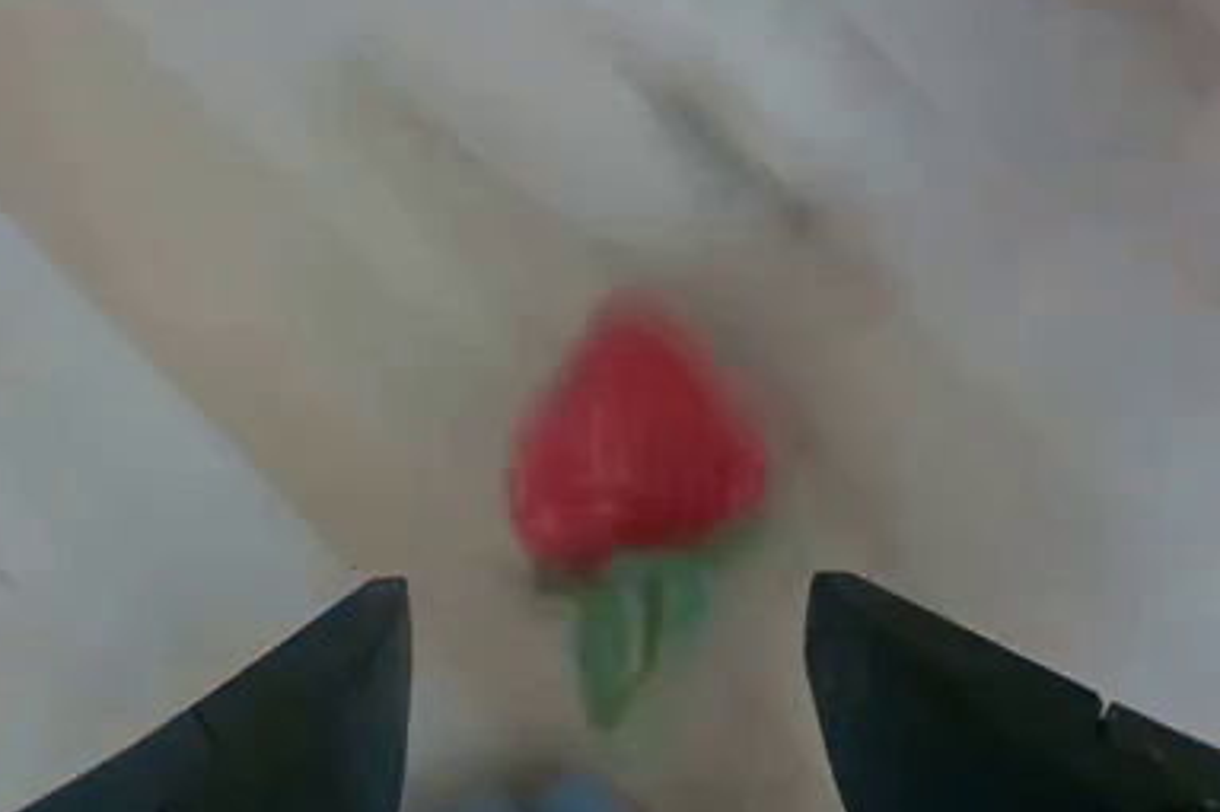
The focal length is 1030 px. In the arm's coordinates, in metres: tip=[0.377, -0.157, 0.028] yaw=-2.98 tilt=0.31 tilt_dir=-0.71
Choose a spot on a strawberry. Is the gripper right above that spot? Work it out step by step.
Strawberry: at (635, 447)
Where the gripper would land: (631, 571)
Error right in the picture ≈ 0.000 m
Error up in the picture ≈ 0.014 m
Picture right, in the arm's axes = (cos(yaw), sin(yaw)) = (cos(-2.98), sin(-2.98)) = (-0.987, -0.161)
Picture up, in the arm's axes = (-sin(yaw), cos(yaw)) = (0.161, -0.987)
Move = error right × picture right + error up × picture up = 0.000 × (-0.987, -0.161) + 0.014 × (0.161, -0.987) = (0.002, -0.014) m
New position = tip + move = (0.377, -0.157) + (0.002, -0.014) = (0.379, -0.171) m
Length of the move = √(0.002² + (-0.014)²) = 0.014 m
Lined up (within 0.02 m)? 0.014 < 0.02, so yes
